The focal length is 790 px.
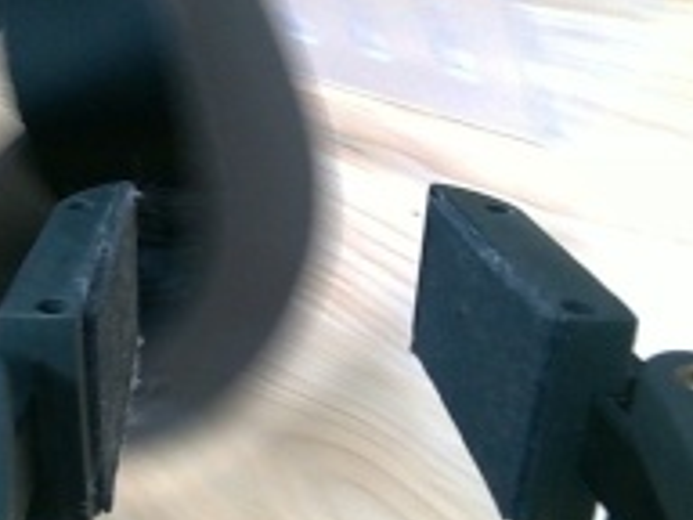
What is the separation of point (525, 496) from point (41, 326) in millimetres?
52

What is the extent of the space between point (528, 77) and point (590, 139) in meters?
0.039

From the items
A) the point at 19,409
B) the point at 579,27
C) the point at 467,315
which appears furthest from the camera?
the point at 579,27

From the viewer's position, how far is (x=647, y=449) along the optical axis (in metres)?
0.072

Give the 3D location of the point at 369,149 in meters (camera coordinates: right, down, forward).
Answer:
(0.008, -0.043, 0.310)

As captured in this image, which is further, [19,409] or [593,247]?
[593,247]

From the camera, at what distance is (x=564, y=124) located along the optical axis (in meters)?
0.286

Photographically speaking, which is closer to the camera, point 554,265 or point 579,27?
point 554,265

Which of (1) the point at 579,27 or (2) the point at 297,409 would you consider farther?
(1) the point at 579,27

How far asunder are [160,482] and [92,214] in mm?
177

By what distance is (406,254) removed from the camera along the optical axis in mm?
275

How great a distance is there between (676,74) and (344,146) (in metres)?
0.117

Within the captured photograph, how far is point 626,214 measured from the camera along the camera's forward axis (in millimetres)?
258

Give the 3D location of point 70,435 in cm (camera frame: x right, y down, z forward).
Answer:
(-2.7, 1.7, 7.3)

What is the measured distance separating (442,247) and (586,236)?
167mm

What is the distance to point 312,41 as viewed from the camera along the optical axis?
12.57 inches

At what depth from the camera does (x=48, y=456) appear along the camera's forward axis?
7.4 centimetres

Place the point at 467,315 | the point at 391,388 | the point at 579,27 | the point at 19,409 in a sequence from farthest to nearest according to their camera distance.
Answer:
the point at 579,27 → the point at 391,388 → the point at 467,315 → the point at 19,409

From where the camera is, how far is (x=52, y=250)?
83 mm

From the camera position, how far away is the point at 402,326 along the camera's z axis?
10.15 inches

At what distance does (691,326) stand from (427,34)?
11.9cm

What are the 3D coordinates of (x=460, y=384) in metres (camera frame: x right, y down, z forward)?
(0.013, 0.015, 0.098)

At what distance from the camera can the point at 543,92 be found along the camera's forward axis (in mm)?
257
